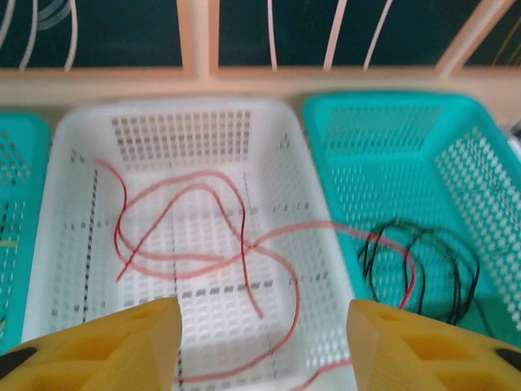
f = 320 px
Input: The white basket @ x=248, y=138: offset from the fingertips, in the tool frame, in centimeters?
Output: Measured from the fingertips in the gripper's own frame, the white basket @ x=248, y=138 lies 1.7 cm left, 4.8 cm down and 34.8 cm forward.
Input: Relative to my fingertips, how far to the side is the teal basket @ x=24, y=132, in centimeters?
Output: The left-right offset of the teal basket @ x=24, y=132 with respect to the end effector is 25.6 cm left.
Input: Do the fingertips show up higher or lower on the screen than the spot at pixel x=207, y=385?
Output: In the photo, the fingertips appear higher than the spot at pixel x=207, y=385.
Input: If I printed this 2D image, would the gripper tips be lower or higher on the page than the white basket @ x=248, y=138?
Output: The gripper tips are lower in the 2D image.
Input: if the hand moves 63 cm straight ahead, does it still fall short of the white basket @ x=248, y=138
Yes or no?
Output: No
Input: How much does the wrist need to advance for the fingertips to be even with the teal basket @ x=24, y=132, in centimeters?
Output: Counting only the direction the gripper points, the teal basket @ x=24, y=132 is ahead of the jaw tips by 26.9 cm.
